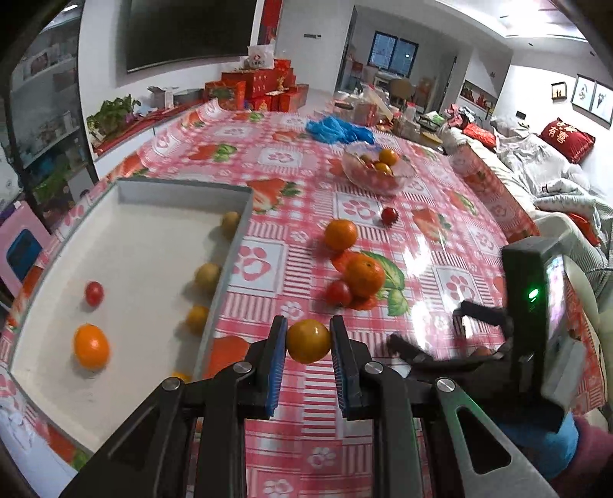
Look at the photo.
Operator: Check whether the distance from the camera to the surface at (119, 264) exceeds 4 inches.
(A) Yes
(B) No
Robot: A
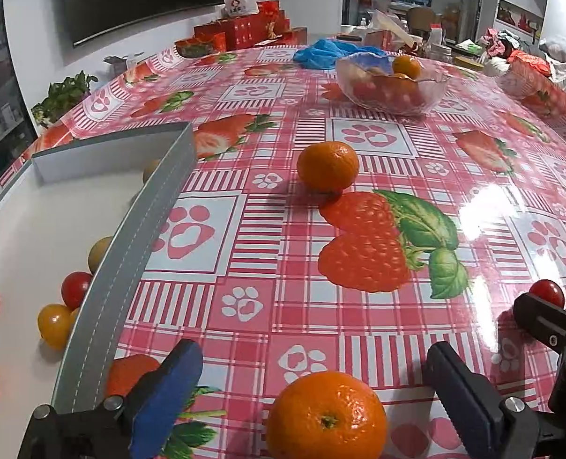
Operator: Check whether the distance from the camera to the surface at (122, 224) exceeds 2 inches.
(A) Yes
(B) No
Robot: A
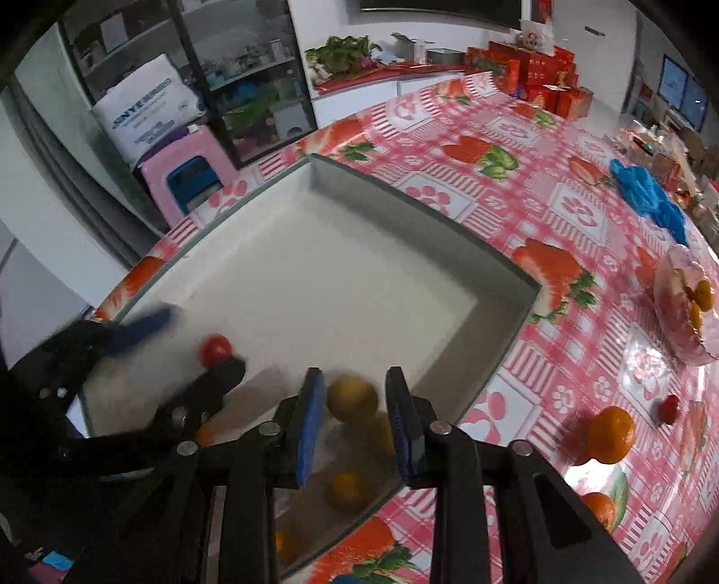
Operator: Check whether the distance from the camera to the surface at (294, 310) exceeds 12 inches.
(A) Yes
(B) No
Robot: B
